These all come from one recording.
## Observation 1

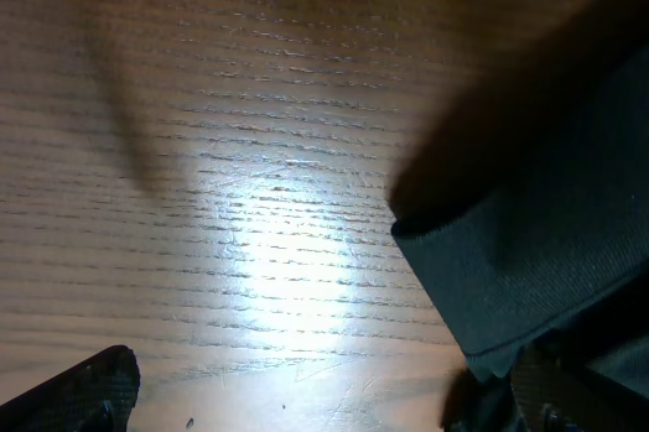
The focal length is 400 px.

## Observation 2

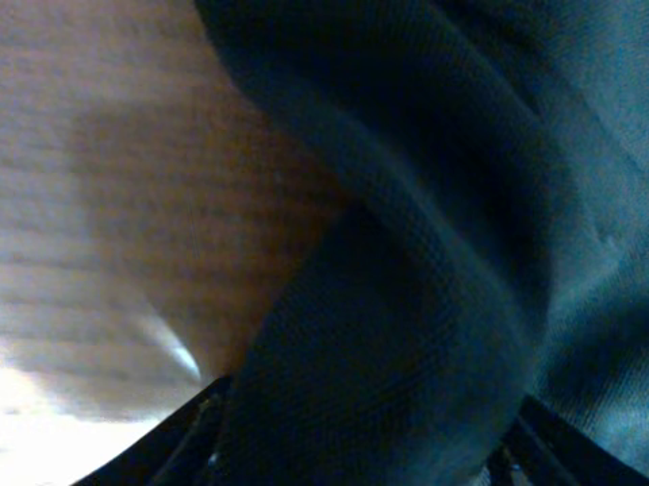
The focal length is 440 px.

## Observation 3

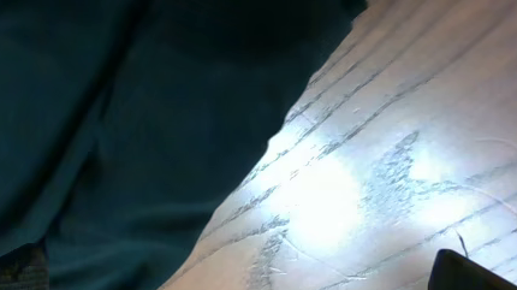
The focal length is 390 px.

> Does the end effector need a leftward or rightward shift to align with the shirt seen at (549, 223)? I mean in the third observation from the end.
right
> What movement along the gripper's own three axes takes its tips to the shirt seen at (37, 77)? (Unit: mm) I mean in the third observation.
87 left, 24 up, 91 forward
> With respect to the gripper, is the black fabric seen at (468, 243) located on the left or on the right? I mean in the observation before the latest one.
right
